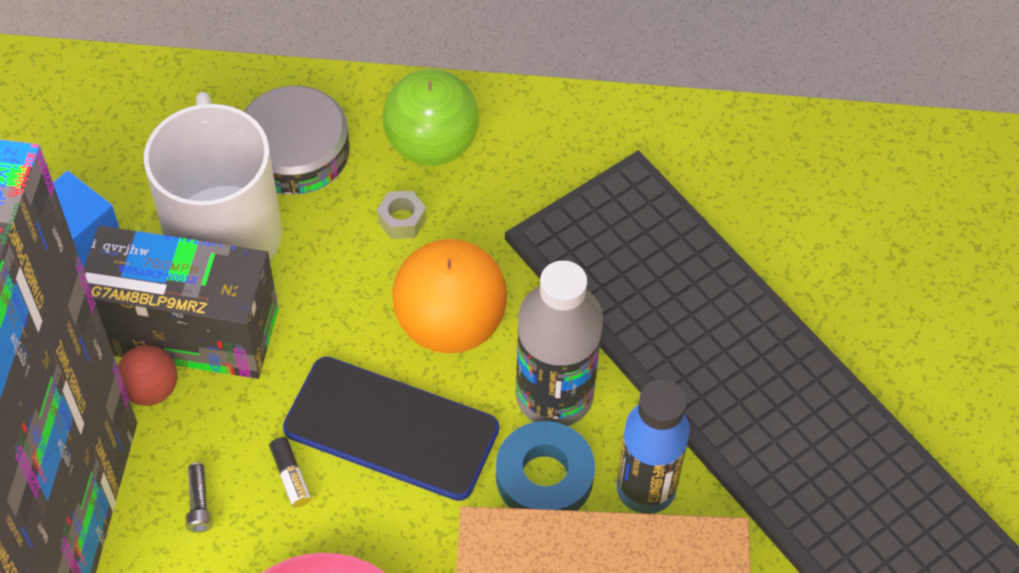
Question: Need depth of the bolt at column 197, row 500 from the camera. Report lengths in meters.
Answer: About 1.22 m.

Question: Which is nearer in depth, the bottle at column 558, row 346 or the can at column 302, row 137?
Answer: That would be the bottle.

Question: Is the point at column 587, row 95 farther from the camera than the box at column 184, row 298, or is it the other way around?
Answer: The point at column 587, row 95 is the farther one.

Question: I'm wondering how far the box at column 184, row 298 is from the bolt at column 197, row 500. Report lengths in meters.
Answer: Roughly 0.14 m in a straight line.

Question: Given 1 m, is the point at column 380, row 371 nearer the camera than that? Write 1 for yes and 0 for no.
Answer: 0

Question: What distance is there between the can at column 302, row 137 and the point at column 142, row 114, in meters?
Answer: Approximately 0.15 m.

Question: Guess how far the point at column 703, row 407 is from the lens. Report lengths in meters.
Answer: About 1.26 m.

